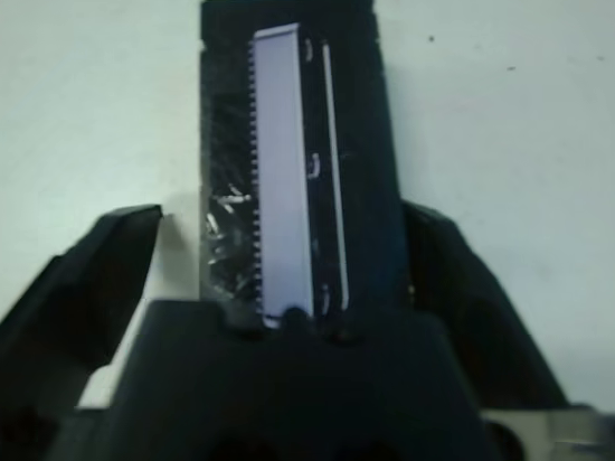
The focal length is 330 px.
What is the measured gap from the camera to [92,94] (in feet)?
0.357

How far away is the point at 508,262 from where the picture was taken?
0.110m

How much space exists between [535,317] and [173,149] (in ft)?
0.411

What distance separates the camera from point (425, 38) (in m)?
0.124

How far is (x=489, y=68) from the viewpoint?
124 millimetres

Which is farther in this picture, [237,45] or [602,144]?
[602,144]

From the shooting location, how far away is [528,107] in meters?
0.122

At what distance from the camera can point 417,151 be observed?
114mm

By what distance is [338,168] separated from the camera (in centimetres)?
8.5

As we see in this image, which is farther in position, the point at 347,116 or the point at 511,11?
the point at 511,11

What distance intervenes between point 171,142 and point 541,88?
0.420 feet

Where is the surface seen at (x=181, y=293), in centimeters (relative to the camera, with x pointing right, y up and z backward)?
(-3.9, -1.9, -9.7)

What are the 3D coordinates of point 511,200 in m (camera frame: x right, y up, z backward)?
(0.065, 0.009, -0.114)

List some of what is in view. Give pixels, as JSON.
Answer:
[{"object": "lid", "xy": [289, 178]}]

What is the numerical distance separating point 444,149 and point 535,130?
0.032m

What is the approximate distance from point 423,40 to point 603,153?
71mm

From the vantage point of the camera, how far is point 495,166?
0.116m
